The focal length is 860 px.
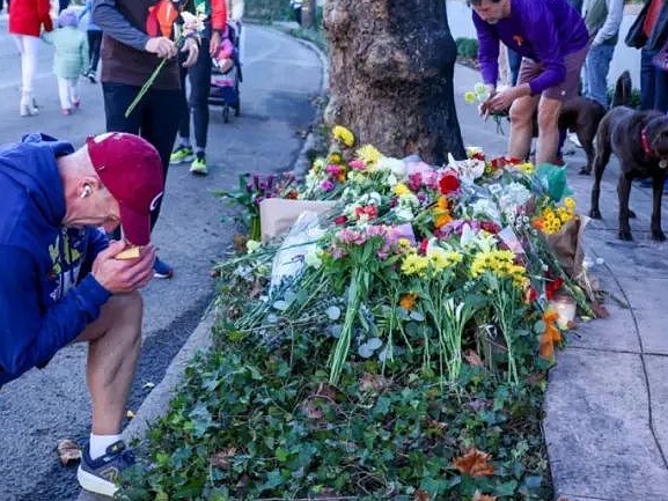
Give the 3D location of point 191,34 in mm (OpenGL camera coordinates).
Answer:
(-853, 1296, -5049)

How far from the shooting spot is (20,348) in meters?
2.32

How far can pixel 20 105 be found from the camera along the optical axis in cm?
1064

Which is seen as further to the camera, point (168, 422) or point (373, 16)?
point (373, 16)

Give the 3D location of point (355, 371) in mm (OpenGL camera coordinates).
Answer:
(87, -502, -3598)

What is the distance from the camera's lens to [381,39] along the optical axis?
5.20 meters

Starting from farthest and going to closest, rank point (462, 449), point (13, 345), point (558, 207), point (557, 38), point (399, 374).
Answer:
point (557, 38), point (558, 207), point (399, 374), point (462, 449), point (13, 345)

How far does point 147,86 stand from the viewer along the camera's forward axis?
15.3ft

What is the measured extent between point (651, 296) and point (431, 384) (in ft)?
6.01

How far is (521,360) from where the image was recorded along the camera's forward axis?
12.3ft

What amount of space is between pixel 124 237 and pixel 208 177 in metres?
5.24

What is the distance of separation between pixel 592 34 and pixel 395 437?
7411 mm

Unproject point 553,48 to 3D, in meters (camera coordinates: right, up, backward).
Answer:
(1.59, 1.47, -6.32)

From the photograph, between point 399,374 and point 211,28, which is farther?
point 211,28

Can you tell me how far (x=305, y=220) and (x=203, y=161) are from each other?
11.2 feet

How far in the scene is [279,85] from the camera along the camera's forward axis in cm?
1512

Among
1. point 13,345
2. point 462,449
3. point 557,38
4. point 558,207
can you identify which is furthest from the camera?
point 557,38

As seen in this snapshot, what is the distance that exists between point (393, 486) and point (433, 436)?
1.34 ft

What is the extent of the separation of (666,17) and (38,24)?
7.15 metres

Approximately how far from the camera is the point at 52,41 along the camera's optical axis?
1041 centimetres

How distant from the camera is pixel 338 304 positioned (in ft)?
12.5

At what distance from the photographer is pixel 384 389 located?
3.51 m

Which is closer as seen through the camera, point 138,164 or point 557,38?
point 138,164
